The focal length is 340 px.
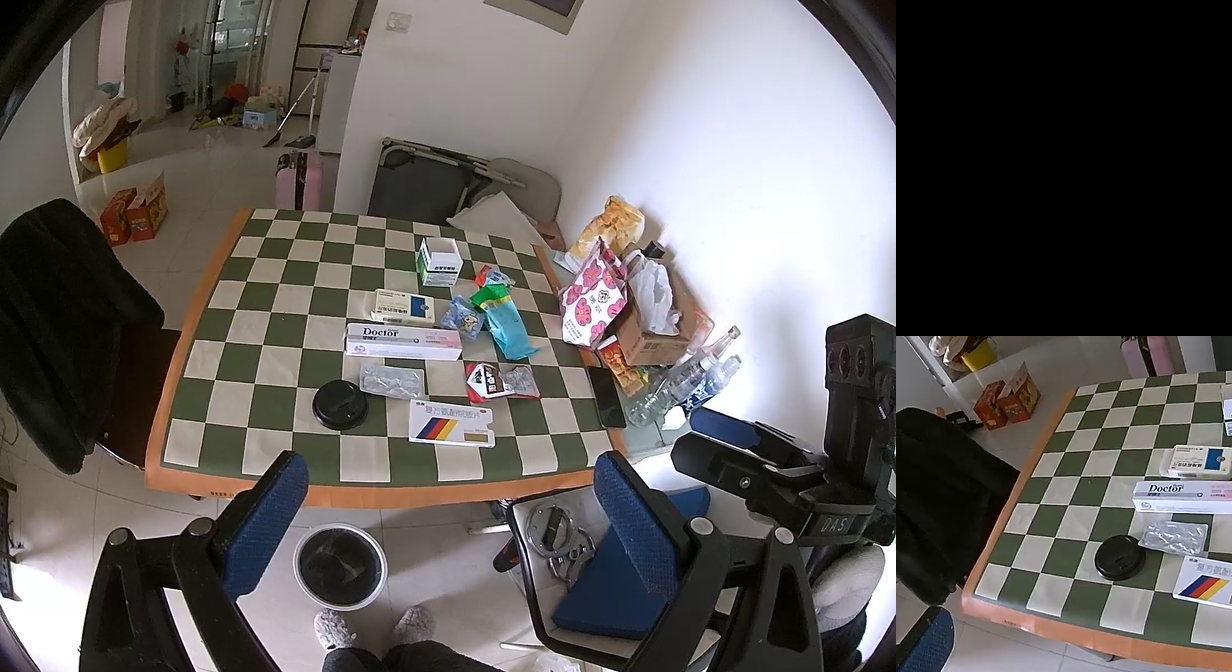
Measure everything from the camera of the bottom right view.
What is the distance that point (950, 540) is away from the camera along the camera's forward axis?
3.318 ft

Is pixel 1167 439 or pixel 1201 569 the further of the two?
pixel 1167 439

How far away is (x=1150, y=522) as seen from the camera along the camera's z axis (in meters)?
0.504

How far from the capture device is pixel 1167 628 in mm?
390

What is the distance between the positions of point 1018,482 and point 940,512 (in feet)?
1.358

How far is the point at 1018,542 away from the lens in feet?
1.956

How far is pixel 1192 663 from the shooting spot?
1.172 ft

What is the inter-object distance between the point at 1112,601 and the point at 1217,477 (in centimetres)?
25.9

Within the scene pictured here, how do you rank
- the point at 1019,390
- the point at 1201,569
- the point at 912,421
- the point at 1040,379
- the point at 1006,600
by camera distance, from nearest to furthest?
the point at 1201,569 → the point at 1006,600 → the point at 912,421 → the point at 1019,390 → the point at 1040,379

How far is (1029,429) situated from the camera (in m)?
2.299

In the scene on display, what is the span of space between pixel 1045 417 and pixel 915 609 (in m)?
1.500

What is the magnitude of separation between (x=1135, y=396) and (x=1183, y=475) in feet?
0.930

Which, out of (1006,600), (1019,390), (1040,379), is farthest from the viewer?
(1040,379)

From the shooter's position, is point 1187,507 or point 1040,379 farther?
point 1040,379

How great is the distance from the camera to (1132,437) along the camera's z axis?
64.5cm

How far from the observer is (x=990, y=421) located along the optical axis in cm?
248.7

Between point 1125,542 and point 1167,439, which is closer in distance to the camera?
point 1125,542

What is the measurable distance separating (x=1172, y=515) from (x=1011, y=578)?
277 millimetres

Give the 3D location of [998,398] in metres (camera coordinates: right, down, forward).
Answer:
(-0.477, -0.751, 2.330)

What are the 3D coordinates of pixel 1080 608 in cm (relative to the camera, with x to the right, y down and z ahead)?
(2.2, 14.6, 46.2)

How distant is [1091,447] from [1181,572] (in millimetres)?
342

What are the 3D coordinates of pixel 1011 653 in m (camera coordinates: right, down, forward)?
(-0.224, 0.610, 1.292)

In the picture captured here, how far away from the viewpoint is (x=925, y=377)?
2.655 m
